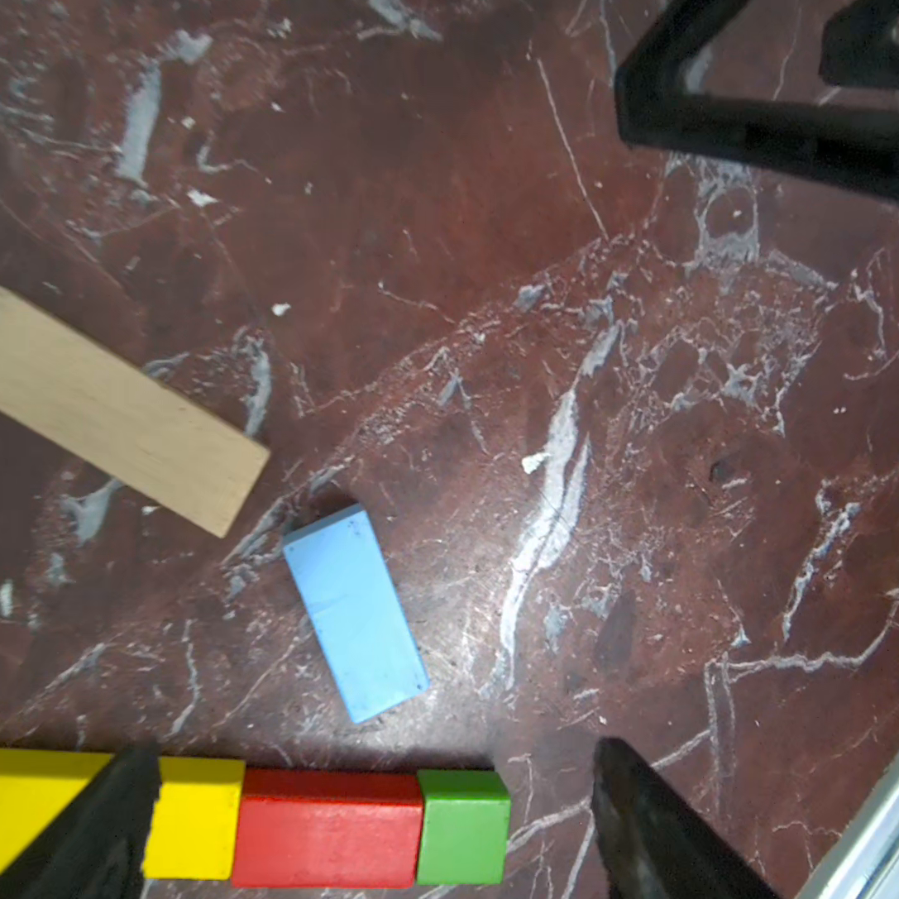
> Is the light-blue block at [332, 552]'s width under 1 cm? (Y/N)
N
> Work out how long the light-blue block at [332, 552] is. Answer in cm. Roughly is fine.
6
> How big is the shorter red block at [327, 828] along its longest side, in cm? Roughly is fine.
6
